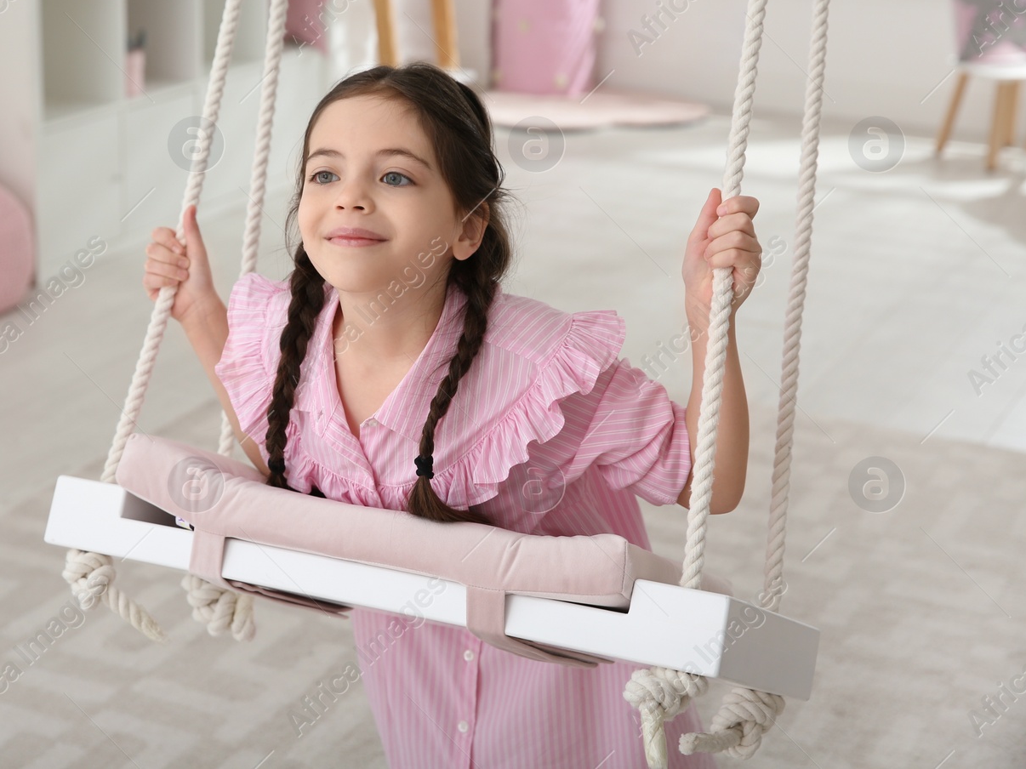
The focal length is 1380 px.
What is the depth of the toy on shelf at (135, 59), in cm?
373.8
